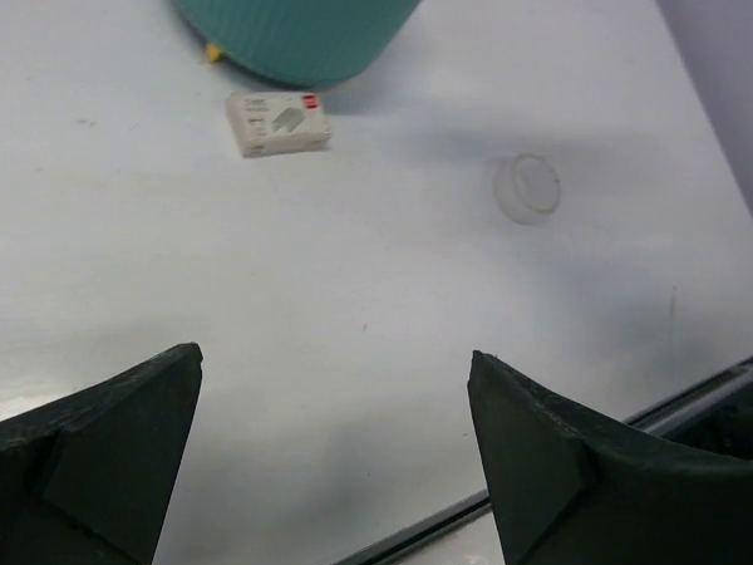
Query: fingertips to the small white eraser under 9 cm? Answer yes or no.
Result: No
